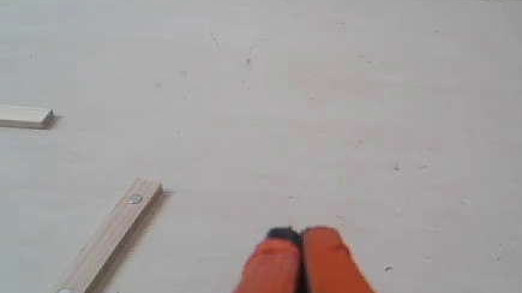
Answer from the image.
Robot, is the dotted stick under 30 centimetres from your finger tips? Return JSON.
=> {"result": true}
